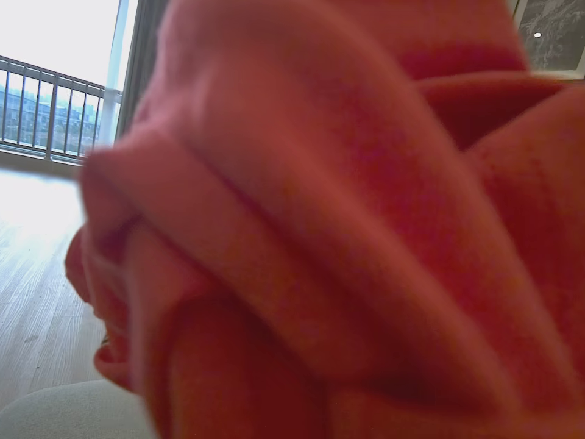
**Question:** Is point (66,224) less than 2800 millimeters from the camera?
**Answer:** yes

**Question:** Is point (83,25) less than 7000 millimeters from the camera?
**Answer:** yes

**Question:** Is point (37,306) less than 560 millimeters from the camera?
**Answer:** no

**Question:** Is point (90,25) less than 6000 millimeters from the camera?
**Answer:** yes

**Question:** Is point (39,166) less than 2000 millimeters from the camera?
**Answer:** no

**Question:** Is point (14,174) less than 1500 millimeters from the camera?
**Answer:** no

